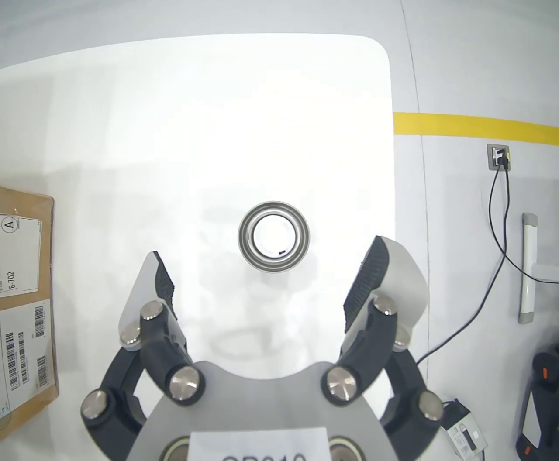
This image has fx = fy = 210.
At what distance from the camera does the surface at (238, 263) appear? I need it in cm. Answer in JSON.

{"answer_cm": 21.8}

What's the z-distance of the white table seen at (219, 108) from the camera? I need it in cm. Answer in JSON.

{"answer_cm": 21.8}

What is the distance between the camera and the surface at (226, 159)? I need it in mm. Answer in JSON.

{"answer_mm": 218}

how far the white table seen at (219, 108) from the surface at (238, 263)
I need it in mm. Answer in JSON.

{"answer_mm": 164}

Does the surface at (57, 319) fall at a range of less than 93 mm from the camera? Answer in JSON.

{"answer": false}

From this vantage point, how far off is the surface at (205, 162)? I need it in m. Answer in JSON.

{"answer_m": 0.218}

